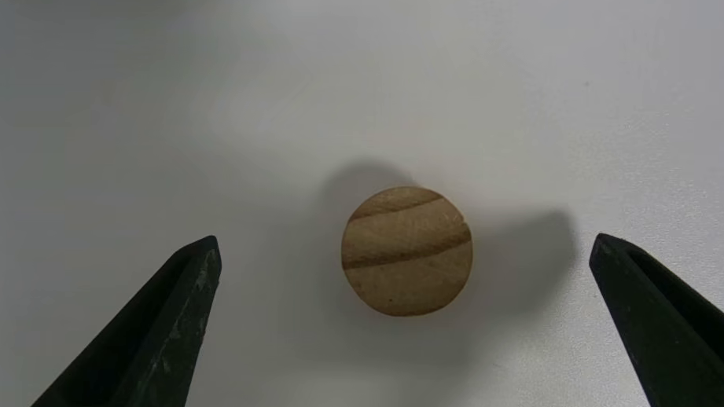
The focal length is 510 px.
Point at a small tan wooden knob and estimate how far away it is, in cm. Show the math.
Location: (407, 236)
Opposite edges: (341, 251), (472, 251)
Size in the image = 472 - 341 = 131 px
Actual size ≈ 3.2 cm
Distance from the camera = focal length · actual size / size in the image = 510 · 3.2 / 131 = 12.5 cm
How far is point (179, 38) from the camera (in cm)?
14.9
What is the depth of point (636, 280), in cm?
10.2
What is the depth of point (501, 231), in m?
0.142
